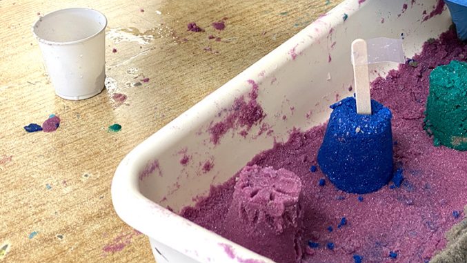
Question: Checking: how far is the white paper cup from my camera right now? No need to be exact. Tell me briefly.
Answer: I'd estimate 0.79 m.

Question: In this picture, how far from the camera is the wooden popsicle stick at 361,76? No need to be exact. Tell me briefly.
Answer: I'd say 0.72 m.

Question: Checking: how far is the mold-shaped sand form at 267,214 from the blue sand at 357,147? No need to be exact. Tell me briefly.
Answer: Best guess: 0.09 m.

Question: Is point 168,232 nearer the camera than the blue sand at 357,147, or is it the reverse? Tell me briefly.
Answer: point 168,232

